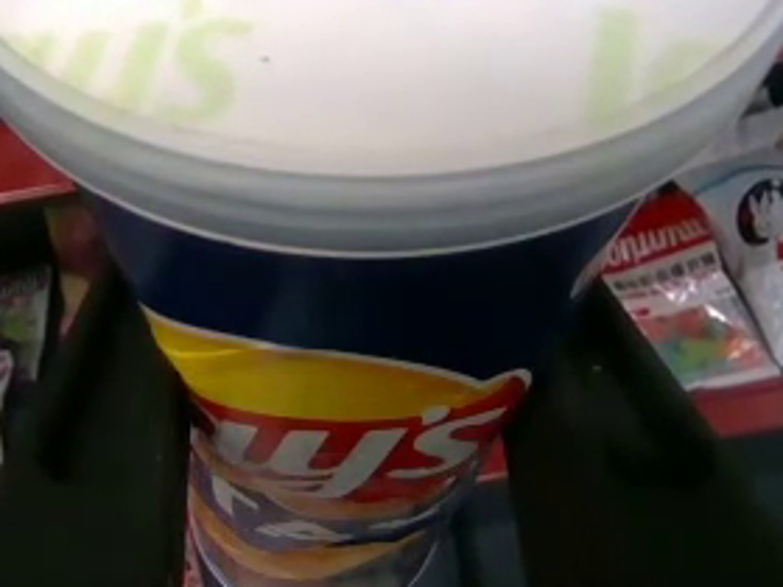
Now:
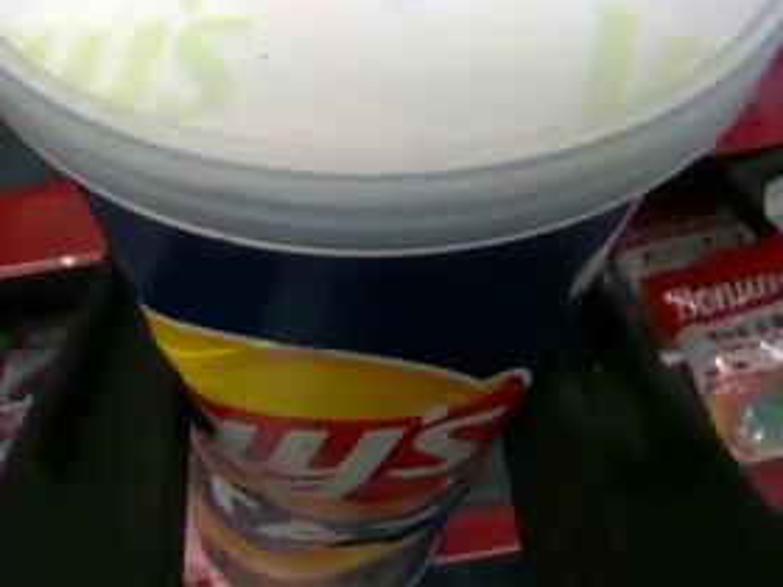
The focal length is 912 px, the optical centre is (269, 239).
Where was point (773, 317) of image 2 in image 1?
[672, 267]
